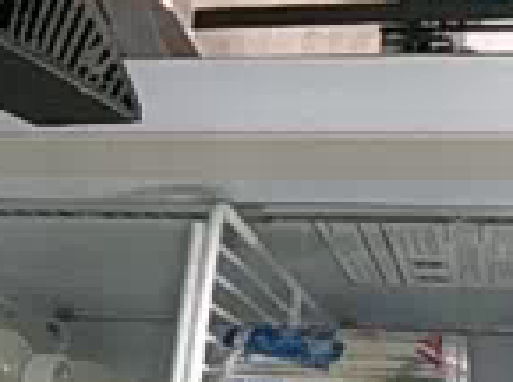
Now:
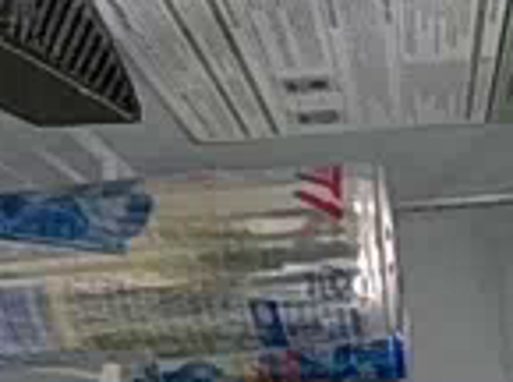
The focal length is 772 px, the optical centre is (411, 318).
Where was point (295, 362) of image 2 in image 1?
out of view
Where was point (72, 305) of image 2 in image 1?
out of view
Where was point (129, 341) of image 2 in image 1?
out of view
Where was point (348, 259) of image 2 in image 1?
out of view
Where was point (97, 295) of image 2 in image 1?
out of view
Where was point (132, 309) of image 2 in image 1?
out of view
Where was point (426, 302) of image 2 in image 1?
out of view
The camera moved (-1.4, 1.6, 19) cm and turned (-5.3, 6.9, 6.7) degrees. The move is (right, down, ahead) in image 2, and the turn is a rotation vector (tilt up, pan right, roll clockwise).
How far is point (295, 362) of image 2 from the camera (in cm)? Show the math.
Match in image 1: out of view, so can't triangulate
Depth ~ 35.6 cm
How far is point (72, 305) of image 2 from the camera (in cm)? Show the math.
Match in image 1: out of view, so can't triangulate
Depth ~ 20.6 cm
